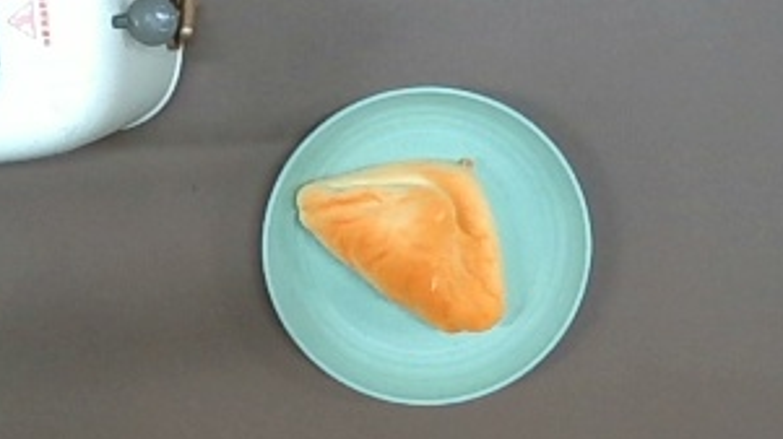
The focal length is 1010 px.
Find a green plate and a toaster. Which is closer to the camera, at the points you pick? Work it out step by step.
Green plate: at (352, 331), depth ~ 63.5 cm
Toaster: at (58, 58), depth ~ 45.3 cm
Depths: 45.3 < 63.5
Closer: toaster
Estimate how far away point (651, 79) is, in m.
0.613
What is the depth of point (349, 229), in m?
0.594
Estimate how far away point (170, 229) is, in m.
0.637
